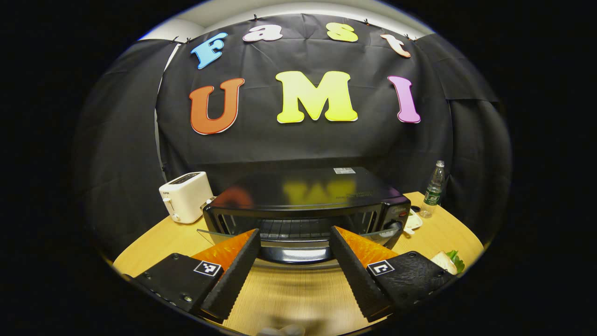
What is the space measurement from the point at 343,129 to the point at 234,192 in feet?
1.623

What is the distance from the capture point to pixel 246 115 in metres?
0.554

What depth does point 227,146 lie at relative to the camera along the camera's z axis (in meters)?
0.573

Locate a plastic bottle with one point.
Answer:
(433, 189)

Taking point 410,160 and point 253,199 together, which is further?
point 410,160

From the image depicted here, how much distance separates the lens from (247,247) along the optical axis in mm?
107

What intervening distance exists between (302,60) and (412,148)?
0.706 meters

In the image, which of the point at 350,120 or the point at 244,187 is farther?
the point at 350,120

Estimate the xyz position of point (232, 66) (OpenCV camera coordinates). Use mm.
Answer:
(-312, -581, 496)

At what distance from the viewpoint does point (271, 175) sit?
0.337m

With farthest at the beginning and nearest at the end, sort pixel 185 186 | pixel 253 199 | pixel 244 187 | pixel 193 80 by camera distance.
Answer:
pixel 193 80 > pixel 185 186 > pixel 244 187 > pixel 253 199

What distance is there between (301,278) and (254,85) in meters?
0.768

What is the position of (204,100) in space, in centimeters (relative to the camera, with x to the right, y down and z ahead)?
(-44.4, -38.7, 53.3)

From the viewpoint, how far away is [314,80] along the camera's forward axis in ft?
1.764

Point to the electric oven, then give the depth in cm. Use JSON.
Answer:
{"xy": [305, 205], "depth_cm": 18.9}

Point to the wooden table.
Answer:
[298,298]

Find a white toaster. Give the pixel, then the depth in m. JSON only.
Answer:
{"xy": [185, 196], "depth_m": 0.371}

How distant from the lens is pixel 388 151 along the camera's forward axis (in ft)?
1.870

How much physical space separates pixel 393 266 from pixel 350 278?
0.113 feet

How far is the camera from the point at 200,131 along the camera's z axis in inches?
21.95

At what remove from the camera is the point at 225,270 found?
6.9cm
